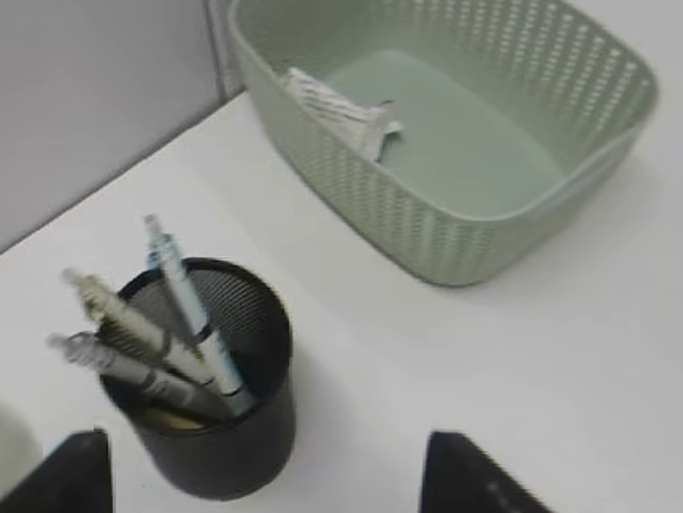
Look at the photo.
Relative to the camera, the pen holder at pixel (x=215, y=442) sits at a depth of 32 cm.
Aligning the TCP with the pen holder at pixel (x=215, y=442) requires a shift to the left.
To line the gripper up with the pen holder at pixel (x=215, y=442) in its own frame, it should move 2 cm left and 10 cm down.
